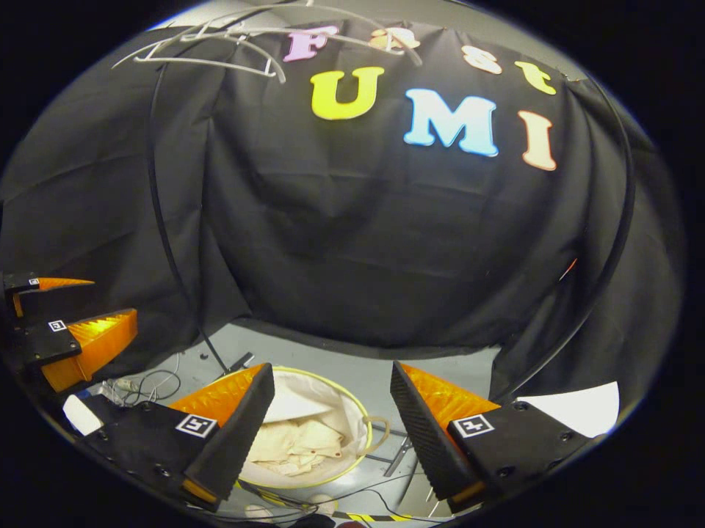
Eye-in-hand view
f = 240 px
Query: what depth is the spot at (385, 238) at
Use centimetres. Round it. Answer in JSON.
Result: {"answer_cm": 85}
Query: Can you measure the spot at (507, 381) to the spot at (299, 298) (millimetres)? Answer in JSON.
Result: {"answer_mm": 1059}
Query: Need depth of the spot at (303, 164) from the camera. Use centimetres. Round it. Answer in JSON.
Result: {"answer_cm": 80}
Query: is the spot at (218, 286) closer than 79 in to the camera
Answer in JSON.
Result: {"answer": true}
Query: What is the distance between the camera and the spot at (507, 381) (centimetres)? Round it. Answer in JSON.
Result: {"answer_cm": 76}
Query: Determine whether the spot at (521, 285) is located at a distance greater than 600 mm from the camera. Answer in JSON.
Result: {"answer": true}
